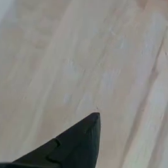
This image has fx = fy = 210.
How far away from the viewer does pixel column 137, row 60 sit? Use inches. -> 10.7
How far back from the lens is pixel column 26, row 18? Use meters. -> 0.222
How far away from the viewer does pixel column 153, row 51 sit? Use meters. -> 0.284
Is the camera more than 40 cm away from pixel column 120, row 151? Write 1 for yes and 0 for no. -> 0
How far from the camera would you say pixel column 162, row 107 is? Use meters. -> 0.287
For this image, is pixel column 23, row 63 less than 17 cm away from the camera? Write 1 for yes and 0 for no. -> 0
